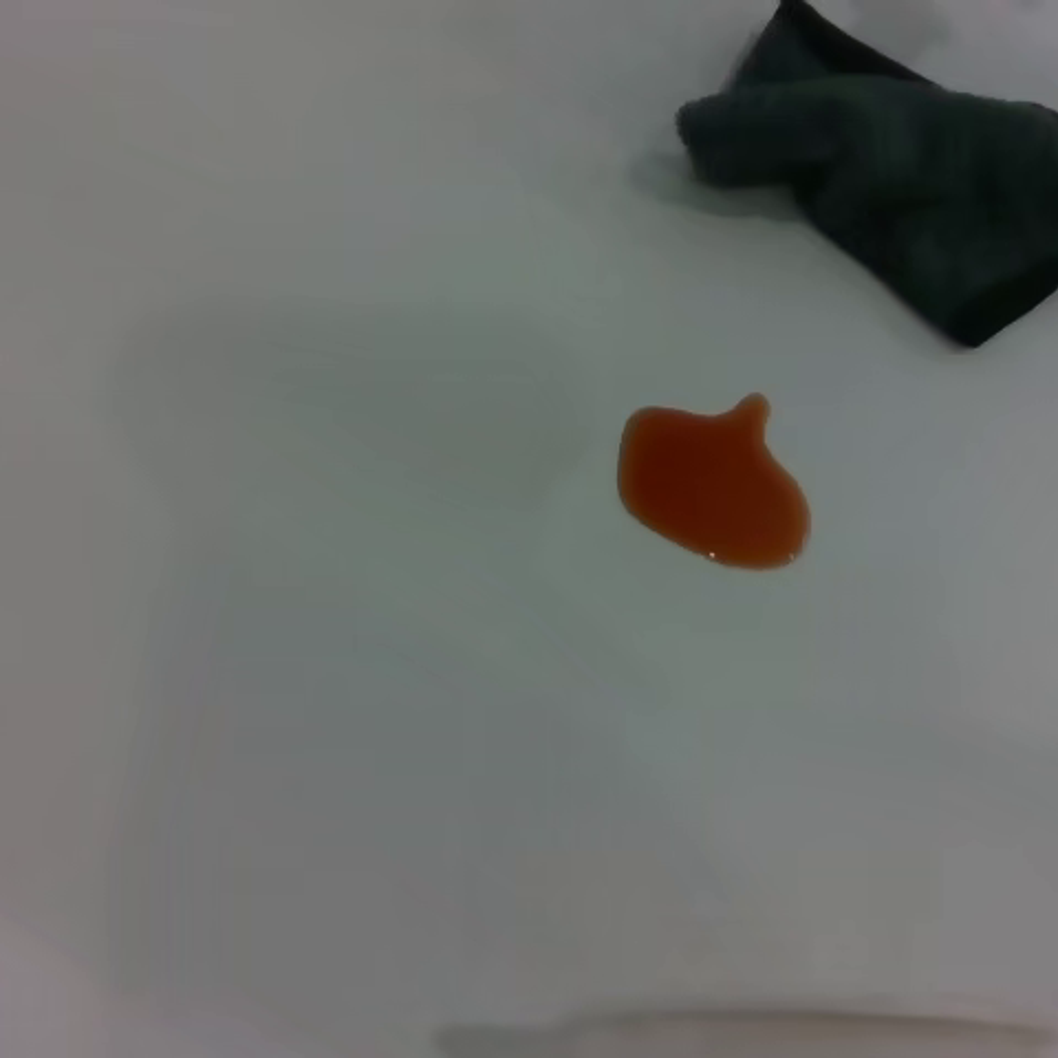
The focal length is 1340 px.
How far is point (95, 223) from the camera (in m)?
0.292
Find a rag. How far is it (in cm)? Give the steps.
Pixel: (913, 166)
Edges: (884, 284), (992, 99)
Span in pixels = √((992 - 884)² + (284 - 99)²) = 214 px
Real span ≈ 5.8 cm
Depth = focal length · real span / span in pixels = 1340 · 5.8 / 214 = 36.3 cm
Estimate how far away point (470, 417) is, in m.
0.294
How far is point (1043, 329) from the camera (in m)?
0.370
